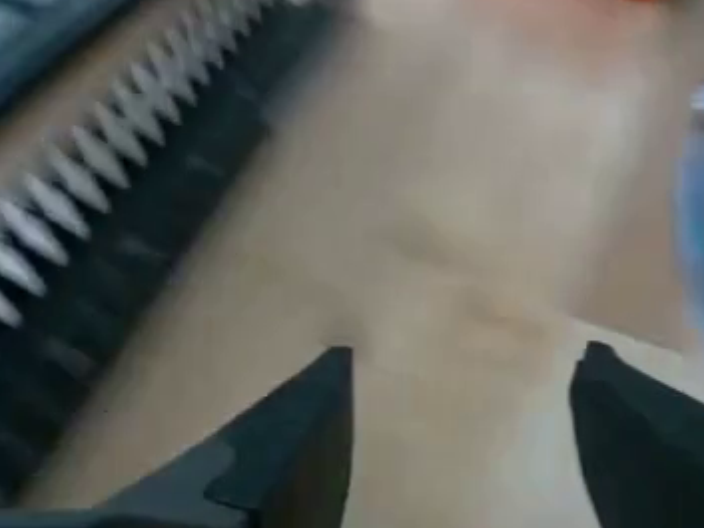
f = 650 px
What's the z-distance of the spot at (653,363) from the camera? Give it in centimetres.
21.8
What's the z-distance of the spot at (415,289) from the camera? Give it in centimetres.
24.5
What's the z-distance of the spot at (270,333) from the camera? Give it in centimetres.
23.8
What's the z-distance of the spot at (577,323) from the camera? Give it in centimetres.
23.0
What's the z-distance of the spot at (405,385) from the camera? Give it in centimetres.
22.0
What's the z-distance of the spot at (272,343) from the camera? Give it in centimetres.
23.5
